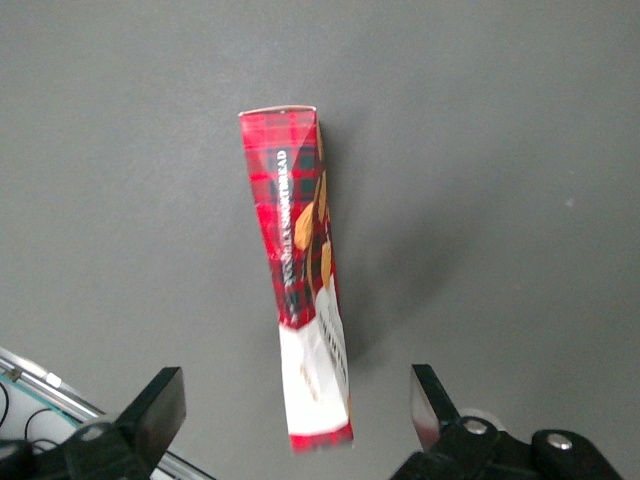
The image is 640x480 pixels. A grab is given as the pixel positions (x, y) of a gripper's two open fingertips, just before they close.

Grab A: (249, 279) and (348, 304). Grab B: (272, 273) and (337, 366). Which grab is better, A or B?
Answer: A

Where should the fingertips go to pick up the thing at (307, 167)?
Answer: [[260, 293], [337, 284]]

